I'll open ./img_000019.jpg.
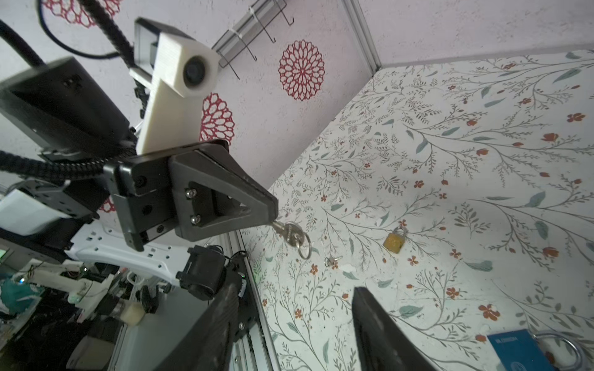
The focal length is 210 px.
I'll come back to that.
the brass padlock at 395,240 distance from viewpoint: 33.9 centimeters
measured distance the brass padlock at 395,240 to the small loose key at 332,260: 12.0 centimeters
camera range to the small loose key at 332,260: 39.8 centimeters
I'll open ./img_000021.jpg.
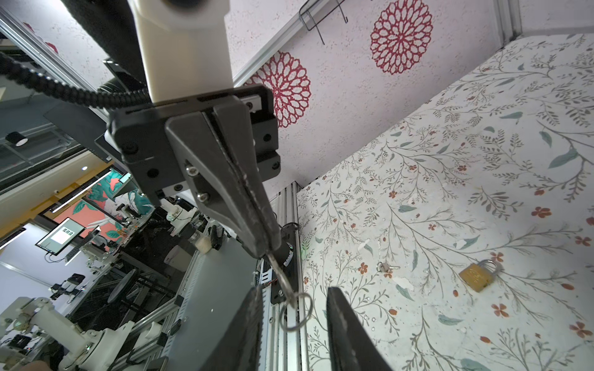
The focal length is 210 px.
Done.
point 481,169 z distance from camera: 35.9 centimeters
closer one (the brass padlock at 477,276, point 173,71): point 173,71
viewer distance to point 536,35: 49.9 centimeters
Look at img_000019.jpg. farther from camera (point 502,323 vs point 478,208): point 478,208
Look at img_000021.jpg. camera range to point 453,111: 49.3 centimeters
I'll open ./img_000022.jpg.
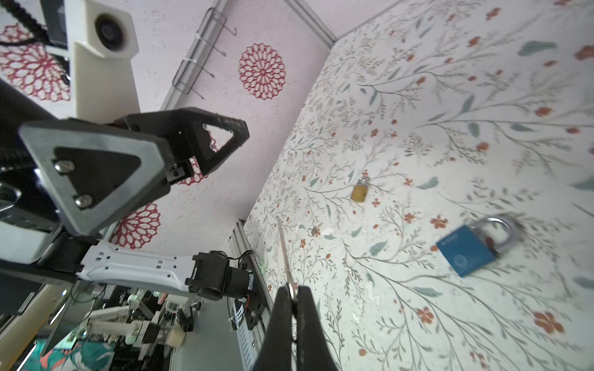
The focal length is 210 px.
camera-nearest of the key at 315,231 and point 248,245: the key at 315,231
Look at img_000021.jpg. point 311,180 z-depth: 78.6 centimeters
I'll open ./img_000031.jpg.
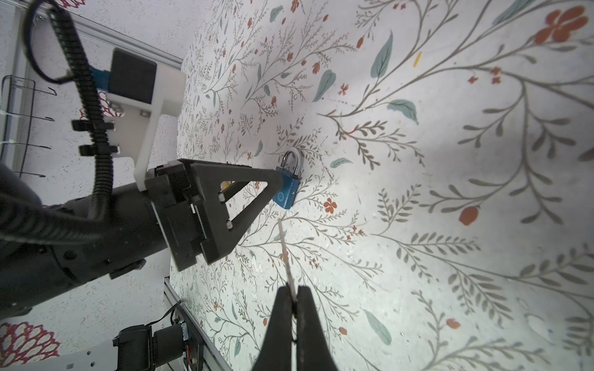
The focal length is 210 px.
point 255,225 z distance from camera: 29.5 centimeters
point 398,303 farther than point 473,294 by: 2.9 centimeters
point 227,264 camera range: 35.7 centimeters
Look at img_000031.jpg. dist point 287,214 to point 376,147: 12.5 centimeters
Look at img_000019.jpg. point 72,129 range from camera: 16.2 centimeters
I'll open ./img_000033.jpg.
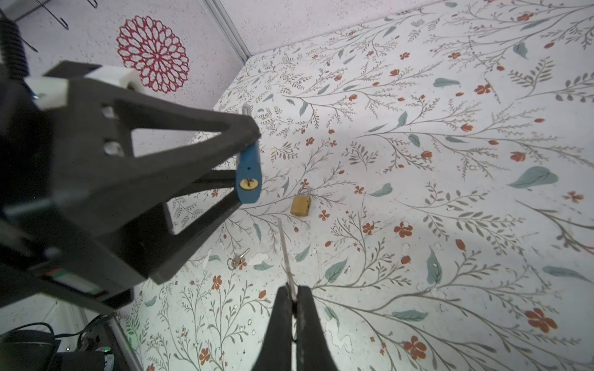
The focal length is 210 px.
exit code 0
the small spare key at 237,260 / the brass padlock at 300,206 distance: 11.9 centimeters
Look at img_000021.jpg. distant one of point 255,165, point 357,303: point 357,303
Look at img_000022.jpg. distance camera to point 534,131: 20.8 centimeters
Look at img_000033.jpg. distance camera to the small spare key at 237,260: 30.0 centimeters
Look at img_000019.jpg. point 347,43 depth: 73.3 centimeters
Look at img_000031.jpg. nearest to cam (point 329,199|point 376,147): point 376,147
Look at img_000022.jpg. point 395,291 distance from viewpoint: 25.3 centimeters
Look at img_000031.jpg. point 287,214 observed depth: 24.5 centimeters
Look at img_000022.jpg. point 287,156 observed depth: 67.5 centimeters
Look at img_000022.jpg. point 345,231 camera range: 35.4 centimeters
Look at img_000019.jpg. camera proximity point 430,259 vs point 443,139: point 430,259
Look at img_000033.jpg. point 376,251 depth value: 22.4 centimeters
